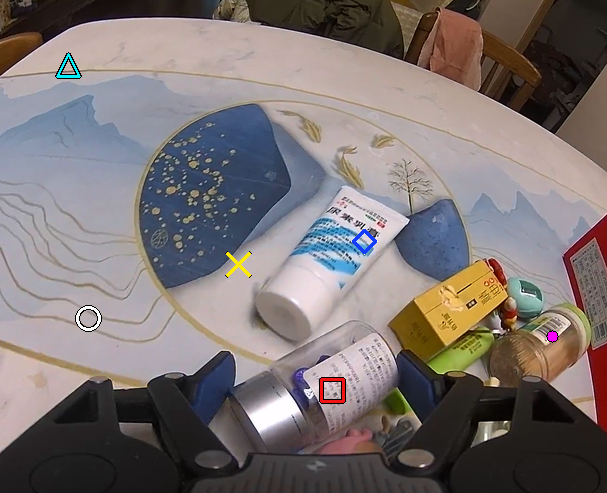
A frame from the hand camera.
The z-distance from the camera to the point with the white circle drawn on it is 15.9cm.
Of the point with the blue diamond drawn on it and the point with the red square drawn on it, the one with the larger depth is the point with the blue diamond drawn on it.
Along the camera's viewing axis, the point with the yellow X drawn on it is 20.1cm out.
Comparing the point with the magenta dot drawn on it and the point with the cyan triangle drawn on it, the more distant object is the point with the cyan triangle drawn on it.
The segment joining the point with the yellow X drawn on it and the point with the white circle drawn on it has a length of 9.4cm.
